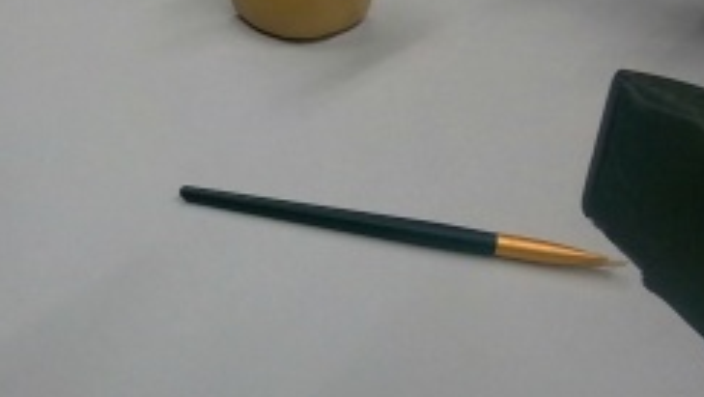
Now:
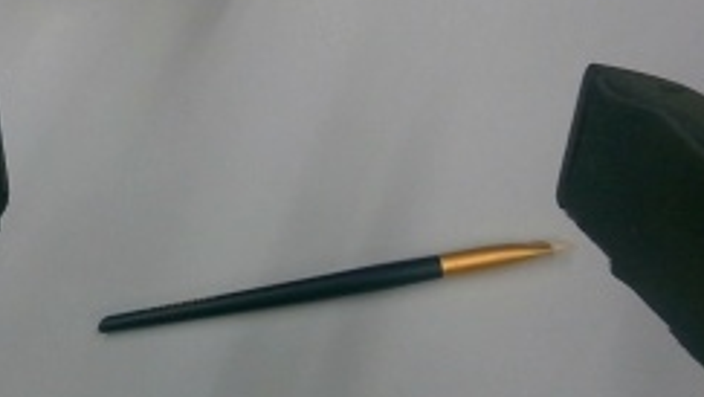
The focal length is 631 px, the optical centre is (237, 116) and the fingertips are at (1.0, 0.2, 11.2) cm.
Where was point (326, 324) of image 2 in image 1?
[378, 263]
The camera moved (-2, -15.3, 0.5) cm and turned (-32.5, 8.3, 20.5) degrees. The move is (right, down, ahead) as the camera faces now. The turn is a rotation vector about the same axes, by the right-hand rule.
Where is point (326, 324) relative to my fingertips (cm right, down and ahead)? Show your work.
Match in image 1: (378, 263)
Lens distortion: small
Without the rotation = (378, 263) rotated by (32.5, -8.3, -20.5) degrees = (266, -143)
Disparity in y = -143 - 324 = -467 px
Pixels from centre = -143 - 116 = -259 px
Depth = (focal length * move down - pixels from centre * move ahead) / disparity = (631 * (-15.3) - (-259) * 0.5) / (-467) = (-9654.3 - (-129.5)) / (-467) = -9524.8 / (-467) = 20.4 cm
Right of the camera = (x - centre x) * depth / focal length = (326 - 237) * 20.4 / 631 = 2.9 cm
Down from the camera = (y - centre y) * depth / focal length = (324 - 116) * 20.4 / 631 = 6.7 cm
Offset = (right, down, depth) - fingertips = (2.9, 6.7, 20.4) - (1.0, 0.2, 11.2) = (1.9, 6.5, 9.2) cm
Between the fingers? no
